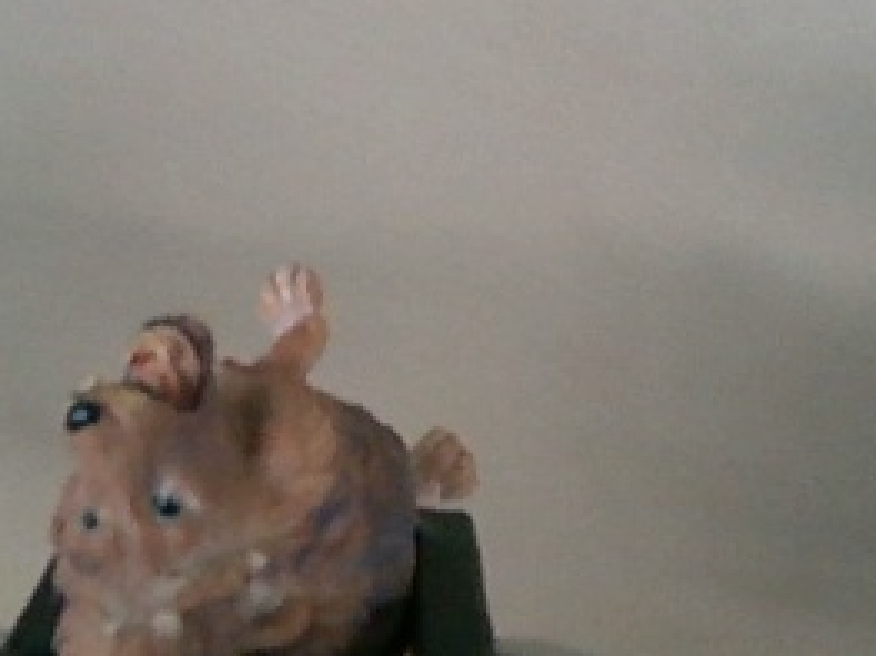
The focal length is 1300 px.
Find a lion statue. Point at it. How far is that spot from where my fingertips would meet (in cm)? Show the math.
Where the fingertips would meet: at (269, 635), depth ~ 16.4 cm
Lion statue: at (241, 551), depth ~ 10.9 cm
Forward = object depth - fingertip depth = 10.9 - 16.4 = -5.5 cm
Right of the fingertips ~ 0.1 cm
Down from the fingertips ~ -2.8 cm
Straight-line distance = sqrt(forward**2 + right**2 + down**2) = sqrt((-5.5)**2 + 0.1**2 + (-2.8)**2) = 6.2 cm
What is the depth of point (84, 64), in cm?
32.0
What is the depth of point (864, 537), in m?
0.311
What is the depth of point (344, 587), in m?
0.113
